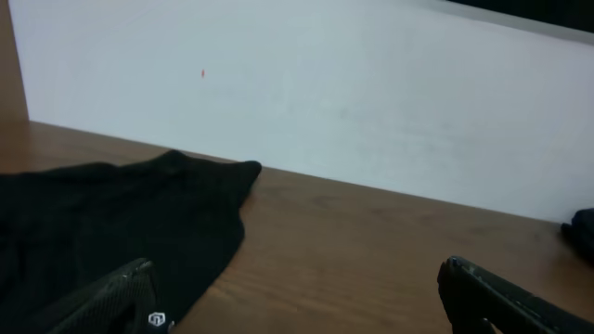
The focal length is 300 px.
From where the picture was taken, the small white logo at (160,319) is about 27.7 centimetres away.
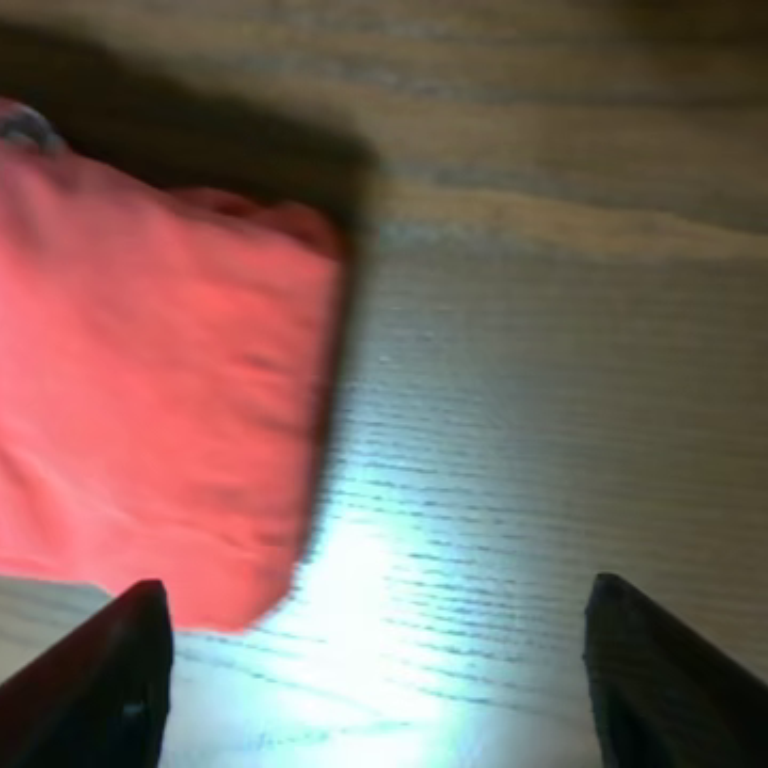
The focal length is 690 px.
From where the picture was taken, the red cloth at (11,333) is about 20.3 centimetres away.
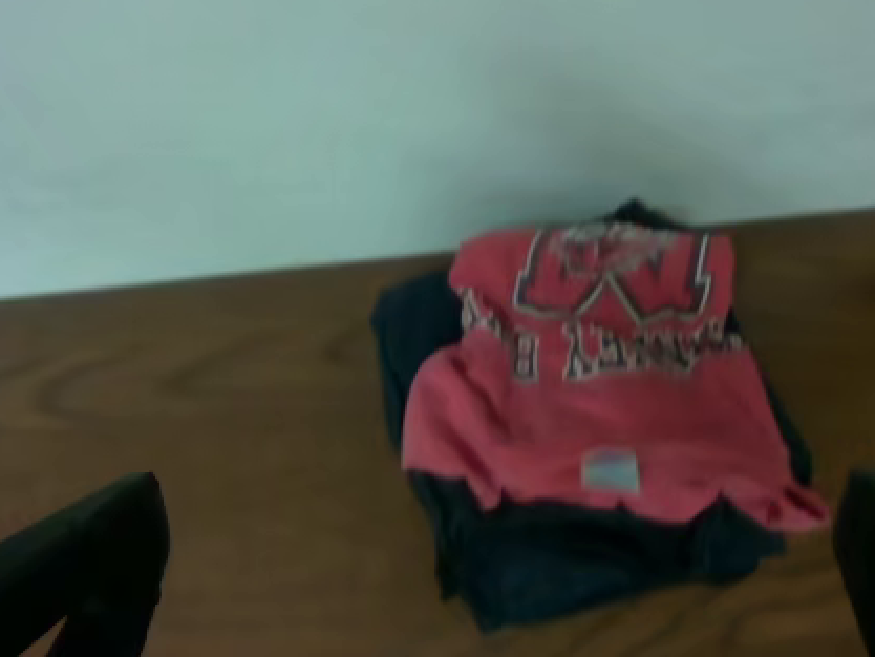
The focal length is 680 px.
From where the picture was taken, the red cloth at (596,366) is about 44.7 centimetres away.
